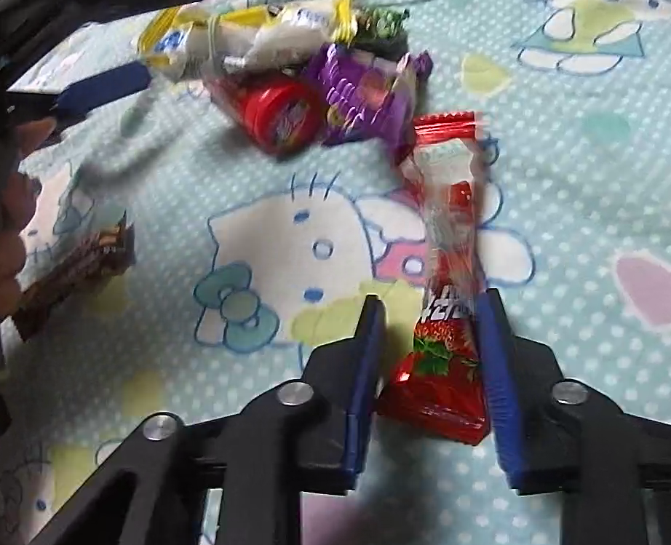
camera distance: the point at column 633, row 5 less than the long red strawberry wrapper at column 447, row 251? no
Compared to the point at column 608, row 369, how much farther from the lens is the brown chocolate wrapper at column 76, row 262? about 86 millimeters
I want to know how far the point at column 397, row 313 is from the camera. about 135 millimeters
